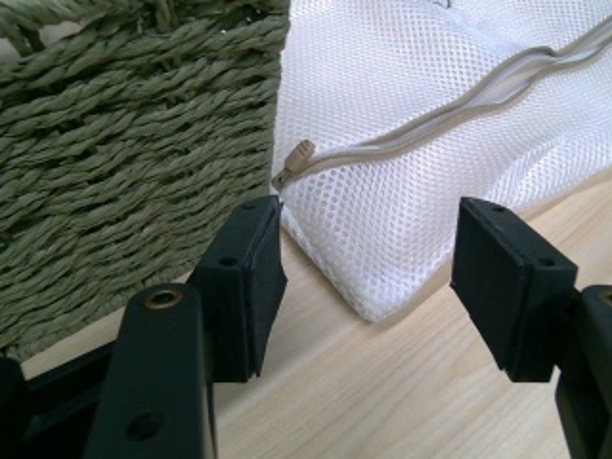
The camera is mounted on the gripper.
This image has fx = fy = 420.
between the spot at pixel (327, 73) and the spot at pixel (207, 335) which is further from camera the spot at pixel (327, 73)
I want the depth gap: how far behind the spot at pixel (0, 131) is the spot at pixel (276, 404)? 6.5 centimeters
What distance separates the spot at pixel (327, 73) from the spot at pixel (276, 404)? 18.5 centimeters
